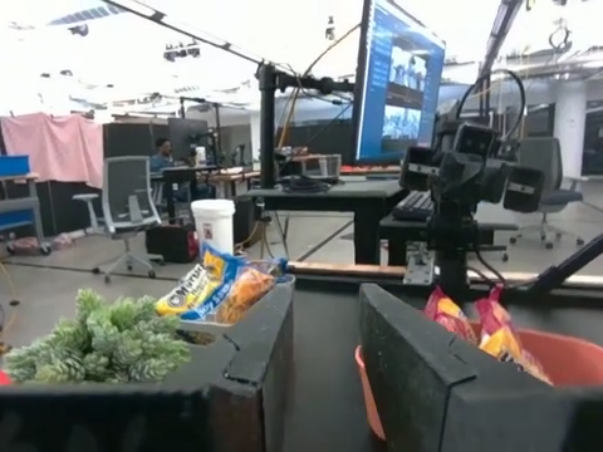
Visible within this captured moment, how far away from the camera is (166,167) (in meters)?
4.27

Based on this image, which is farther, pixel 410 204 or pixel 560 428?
pixel 410 204

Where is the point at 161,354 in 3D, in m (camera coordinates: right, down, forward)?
(-0.121, 0.111, 0.345)

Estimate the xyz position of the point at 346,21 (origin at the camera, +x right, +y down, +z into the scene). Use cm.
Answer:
(52.6, -242.4, 485.2)

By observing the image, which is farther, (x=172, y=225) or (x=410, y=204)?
(x=172, y=225)

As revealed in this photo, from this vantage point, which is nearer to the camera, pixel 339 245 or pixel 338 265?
pixel 338 265

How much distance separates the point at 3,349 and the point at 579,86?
593.3 cm

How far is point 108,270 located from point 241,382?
4.10 meters

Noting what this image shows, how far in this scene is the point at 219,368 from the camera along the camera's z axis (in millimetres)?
61

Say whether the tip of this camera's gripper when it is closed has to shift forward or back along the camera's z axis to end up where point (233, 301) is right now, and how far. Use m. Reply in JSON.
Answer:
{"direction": "forward", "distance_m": 0.365}

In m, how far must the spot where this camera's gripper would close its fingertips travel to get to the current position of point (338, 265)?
0.81

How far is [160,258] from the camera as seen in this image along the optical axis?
4144 millimetres

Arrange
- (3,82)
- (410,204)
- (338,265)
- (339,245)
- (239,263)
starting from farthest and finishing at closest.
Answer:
1. (3,82)
2. (339,245)
3. (410,204)
4. (338,265)
5. (239,263)

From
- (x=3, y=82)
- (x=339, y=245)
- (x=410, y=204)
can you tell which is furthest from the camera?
(x=3, y=82)

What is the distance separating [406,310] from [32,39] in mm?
6332

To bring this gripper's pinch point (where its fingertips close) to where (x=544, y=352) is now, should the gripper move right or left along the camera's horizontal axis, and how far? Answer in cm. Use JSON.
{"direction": "right", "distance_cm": 23.3}

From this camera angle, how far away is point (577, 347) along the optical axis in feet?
1.28

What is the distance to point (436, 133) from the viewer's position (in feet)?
2.25

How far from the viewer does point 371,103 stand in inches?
40.96

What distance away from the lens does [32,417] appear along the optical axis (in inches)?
1.36

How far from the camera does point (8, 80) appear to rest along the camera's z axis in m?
4.78

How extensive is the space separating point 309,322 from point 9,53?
5805 millimetres

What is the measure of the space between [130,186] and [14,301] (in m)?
1.32

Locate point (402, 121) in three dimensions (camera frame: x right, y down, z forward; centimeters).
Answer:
(30.4, -31.7, 124.1)

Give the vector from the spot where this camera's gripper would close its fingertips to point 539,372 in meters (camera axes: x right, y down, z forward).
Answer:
(0.188, 0.100, 0.225)

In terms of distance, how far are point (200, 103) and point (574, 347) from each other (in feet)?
17.29

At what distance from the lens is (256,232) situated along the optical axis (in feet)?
14.60
